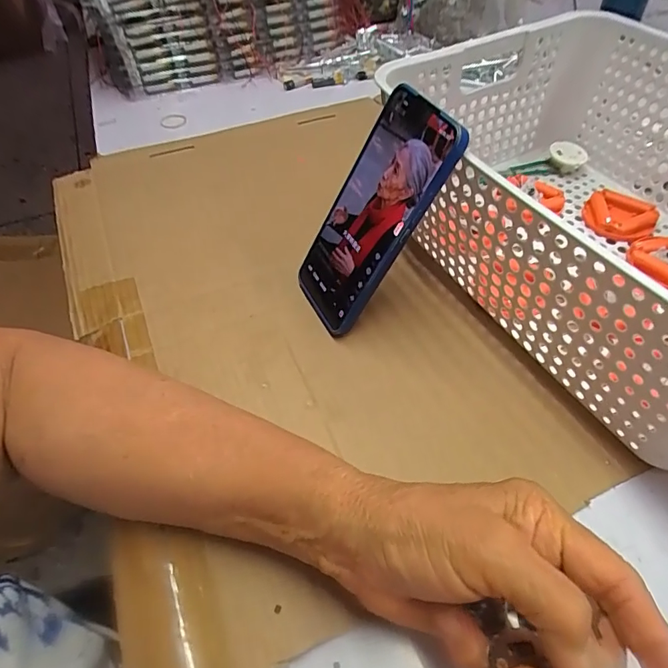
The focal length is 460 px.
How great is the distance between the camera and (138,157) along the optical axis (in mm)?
536

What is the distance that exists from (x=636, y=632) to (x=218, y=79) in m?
0.722

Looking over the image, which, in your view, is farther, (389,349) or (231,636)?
(389,349)

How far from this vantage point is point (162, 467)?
235 mm

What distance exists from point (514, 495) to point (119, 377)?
0.726 ft

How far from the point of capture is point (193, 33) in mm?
599

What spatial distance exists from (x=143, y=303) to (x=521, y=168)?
0.396m

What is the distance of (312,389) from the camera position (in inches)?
12.84

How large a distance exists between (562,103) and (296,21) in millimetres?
396

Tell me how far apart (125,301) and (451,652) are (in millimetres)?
334

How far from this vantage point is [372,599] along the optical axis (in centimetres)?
19.8

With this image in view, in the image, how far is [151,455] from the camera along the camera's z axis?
0.777 feet

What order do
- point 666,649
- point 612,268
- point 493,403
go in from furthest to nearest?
point 493,403, point 612,268, point 666,649

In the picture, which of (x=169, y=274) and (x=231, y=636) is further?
(x=169, y=274)

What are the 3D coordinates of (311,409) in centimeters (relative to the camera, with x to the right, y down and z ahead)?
(-1.5, 5.2, 31.6)

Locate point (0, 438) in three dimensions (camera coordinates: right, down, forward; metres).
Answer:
(-0.181, 0.058, 0.265)

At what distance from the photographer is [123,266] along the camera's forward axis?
419mm

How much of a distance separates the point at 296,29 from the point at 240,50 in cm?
9.3

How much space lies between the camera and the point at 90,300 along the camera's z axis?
39.5 centimetres

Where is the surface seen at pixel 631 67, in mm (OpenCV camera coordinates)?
(274, -245, 408)

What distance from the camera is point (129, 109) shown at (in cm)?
60.6

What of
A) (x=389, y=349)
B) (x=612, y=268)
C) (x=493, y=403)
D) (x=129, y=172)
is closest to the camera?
(x=612, y=268)

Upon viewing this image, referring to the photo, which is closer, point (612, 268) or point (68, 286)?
point (612, 268)
